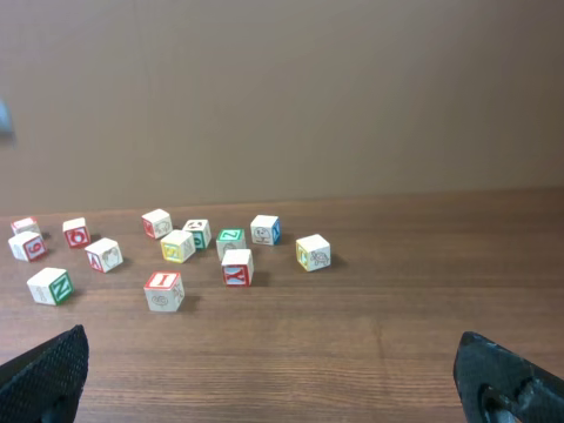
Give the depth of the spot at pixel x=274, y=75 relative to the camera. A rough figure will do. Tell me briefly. I'd estimate 56 centimetres.
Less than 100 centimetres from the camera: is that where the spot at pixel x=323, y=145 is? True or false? true
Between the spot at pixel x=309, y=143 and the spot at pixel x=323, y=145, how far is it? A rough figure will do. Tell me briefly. Just about 2 centimetres.
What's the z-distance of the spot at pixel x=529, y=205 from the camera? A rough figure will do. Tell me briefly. The spot at pixel x=529, y=205 sits about 57 centimetres away.
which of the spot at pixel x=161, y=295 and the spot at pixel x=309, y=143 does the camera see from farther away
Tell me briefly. The spot at pixel x=309, y=143 is farther.
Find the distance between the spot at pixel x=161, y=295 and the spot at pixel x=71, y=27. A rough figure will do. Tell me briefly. Somewhere around 42 centimetres.
